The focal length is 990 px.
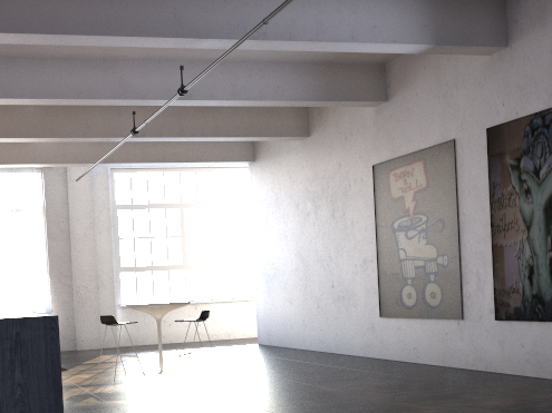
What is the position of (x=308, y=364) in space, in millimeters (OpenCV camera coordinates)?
(442, 2151, 13304)

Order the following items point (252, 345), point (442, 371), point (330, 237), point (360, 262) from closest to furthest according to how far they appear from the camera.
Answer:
point (442, 371) < point (360, 262) < point (330, 237) < point (252, 345)

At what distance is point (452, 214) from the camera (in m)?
11.8

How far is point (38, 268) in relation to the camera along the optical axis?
65.3 ft

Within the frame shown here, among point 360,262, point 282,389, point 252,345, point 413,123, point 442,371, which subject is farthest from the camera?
point 252,345

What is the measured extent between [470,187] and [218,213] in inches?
425

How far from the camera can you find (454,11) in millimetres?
10501

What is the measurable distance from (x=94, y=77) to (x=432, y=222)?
14.7ft

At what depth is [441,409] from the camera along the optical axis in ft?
26.3

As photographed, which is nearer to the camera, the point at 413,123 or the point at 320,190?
the point at 413,123

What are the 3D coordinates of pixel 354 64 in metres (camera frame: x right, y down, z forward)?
(1.02, -1.86, 13.30)

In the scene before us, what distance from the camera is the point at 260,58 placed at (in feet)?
41.7

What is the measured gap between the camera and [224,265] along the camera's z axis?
21.6 m

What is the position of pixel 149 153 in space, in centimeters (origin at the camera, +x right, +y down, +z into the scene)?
(-230, -96, 1816)

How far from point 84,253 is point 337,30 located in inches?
450

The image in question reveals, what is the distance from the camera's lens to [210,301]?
21229mm

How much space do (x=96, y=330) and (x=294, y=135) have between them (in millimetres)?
6778

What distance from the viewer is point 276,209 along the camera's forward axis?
17.7 metres

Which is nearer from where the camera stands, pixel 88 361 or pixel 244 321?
pixel 88 361

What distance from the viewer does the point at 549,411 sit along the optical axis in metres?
7.57

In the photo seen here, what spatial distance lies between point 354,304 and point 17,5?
727 centimetres

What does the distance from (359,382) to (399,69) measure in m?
4.49

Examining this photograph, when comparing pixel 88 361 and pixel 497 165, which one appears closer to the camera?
pixel 497 165
